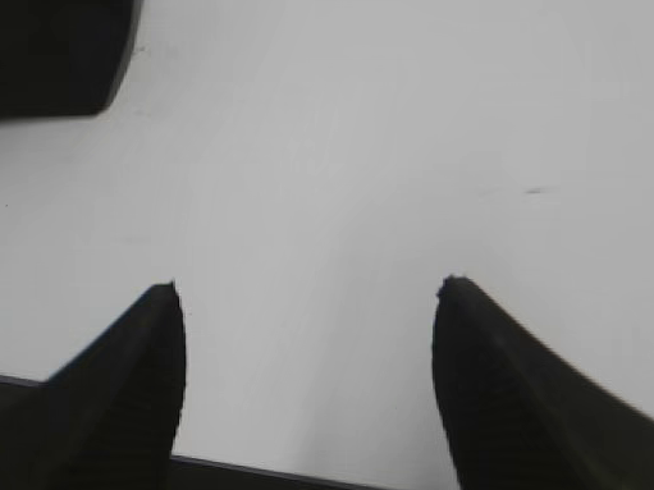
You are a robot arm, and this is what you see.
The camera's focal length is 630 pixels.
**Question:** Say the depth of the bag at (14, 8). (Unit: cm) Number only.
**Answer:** 35.2

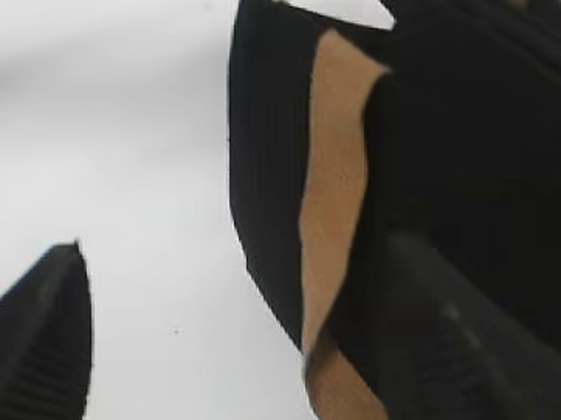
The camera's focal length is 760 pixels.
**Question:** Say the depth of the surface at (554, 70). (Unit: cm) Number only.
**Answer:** 20.7

